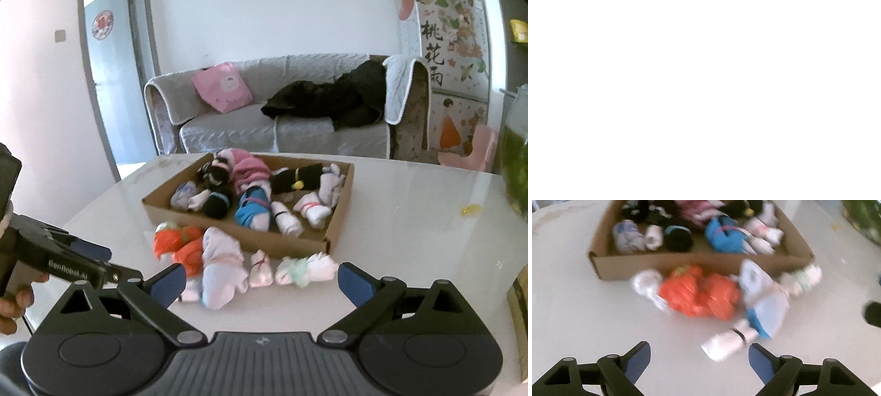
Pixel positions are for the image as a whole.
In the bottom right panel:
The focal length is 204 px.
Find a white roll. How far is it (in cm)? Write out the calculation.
Location: (726, 343)
Endpoints: (724, 332), (736, 351)
Size in pixels = √((736 - 724)² + (351 - 332)²) = 22 px
Physical size ≈ 2.4 cm
Depth = focal length × physical size / size in pixels = 204 × 2.4 / 22 = 22.3 cm
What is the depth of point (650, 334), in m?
0.231
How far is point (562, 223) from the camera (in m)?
0.364
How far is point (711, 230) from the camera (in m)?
0.308
